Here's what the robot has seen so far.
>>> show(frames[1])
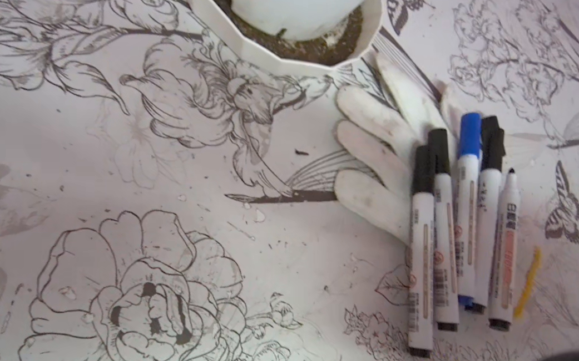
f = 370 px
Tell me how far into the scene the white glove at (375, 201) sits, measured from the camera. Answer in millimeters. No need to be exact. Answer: 266 mm
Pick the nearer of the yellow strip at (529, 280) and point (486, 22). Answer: the yellow strip at (529, 280)
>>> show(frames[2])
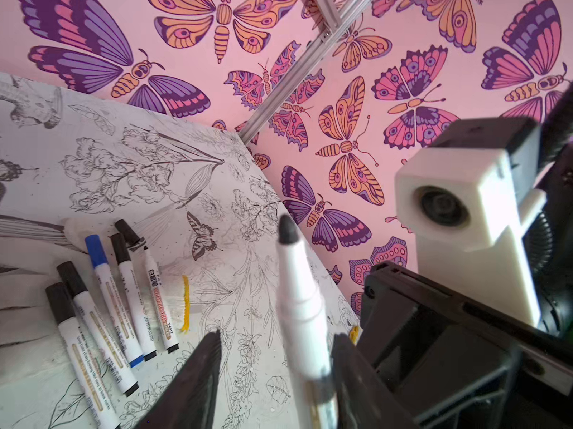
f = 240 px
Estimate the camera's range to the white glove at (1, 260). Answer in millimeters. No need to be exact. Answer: 208 mm
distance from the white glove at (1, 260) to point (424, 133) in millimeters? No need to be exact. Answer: 756 mm
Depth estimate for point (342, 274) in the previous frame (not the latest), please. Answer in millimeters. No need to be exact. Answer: 241 mm
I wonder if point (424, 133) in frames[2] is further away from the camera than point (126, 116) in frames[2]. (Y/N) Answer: Y
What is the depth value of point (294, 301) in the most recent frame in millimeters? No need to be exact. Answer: 62 mm
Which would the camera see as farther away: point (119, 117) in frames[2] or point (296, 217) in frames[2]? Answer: point (296, 217) in frames[2]
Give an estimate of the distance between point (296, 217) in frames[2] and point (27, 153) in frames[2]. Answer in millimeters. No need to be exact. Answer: 614 mm
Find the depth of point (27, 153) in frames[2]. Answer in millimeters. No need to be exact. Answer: 278 mm
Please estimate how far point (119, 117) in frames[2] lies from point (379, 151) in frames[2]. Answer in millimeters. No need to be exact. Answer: 598 mm
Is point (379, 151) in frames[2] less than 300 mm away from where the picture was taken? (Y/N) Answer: N
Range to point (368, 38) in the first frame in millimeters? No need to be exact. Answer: 288 mm
